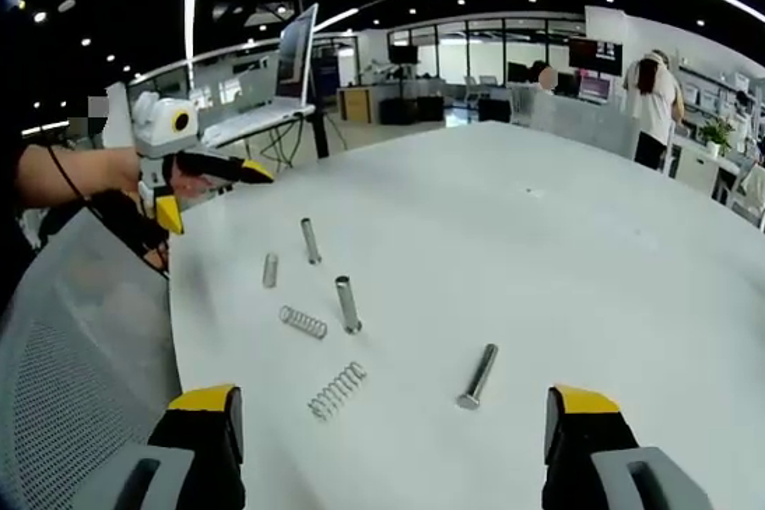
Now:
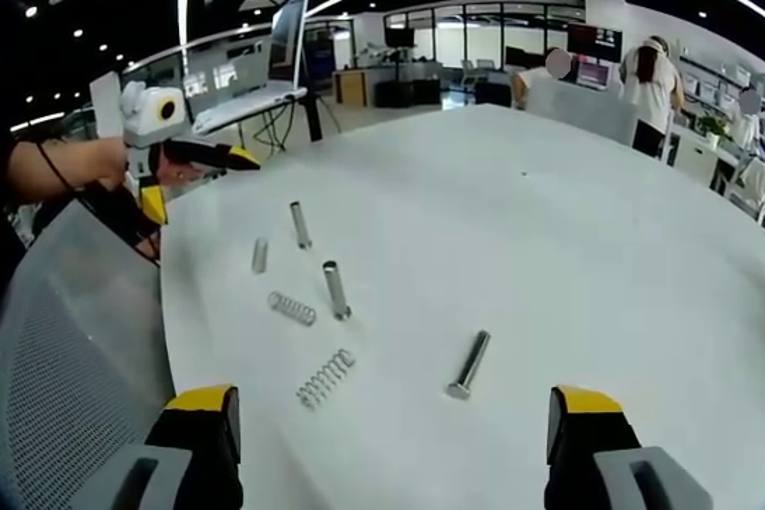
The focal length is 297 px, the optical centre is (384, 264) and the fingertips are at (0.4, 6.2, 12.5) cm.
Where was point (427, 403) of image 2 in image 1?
[436, 414]
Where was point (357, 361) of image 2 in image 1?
[368, 373]
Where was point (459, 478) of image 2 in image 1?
[467, 487]
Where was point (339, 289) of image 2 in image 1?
[351, 304]
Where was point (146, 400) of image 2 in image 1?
[153, 408]
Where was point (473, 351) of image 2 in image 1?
[482, 363]
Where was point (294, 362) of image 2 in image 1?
[305, 375]
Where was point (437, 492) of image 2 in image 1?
[441, 503]
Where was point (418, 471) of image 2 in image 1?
[427, 480]
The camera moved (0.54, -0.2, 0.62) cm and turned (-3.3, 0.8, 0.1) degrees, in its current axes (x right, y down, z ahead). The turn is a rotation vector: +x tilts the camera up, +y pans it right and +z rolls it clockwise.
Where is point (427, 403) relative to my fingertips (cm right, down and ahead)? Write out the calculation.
In image 1: (436, 414)
Lens distortion: too large to triangulate
Estimated depth ≈ 19.2 cm
Right of the camera ≈ 3.0 cm
Down from the camera ≈ 9.8 cm
Offset = (right, down, depth) - fingertips = (3.0, 9.8, 19.2) - (0.4, 6.2, 12.5) = (2.6, 3.6, 6.7) cm
Would closing now pinch that exact spot? no
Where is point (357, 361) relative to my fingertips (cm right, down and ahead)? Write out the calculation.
In image 1: (368, 373)
Lens distortion: small
With the camera's turn undone = (368, 373) rotated by (3.3, -0.8, -0.1) degrees = (364, 354)
Parallax in x = 364 - 357 = 7 px, too small to triangulate
Estimated depth ≈ 22.4 cm
Right of the camera ≈ -2.1 cm
Down from the camera ≈ 7.6 cm
Offset = (right, down, depth) - fingertips = (-2.1, 7.6, 22.4) - (0.4, 6.2, 12.5) = (-2.5, 1.4, 9.9) cm
Would closing now pinch that exact spot? no
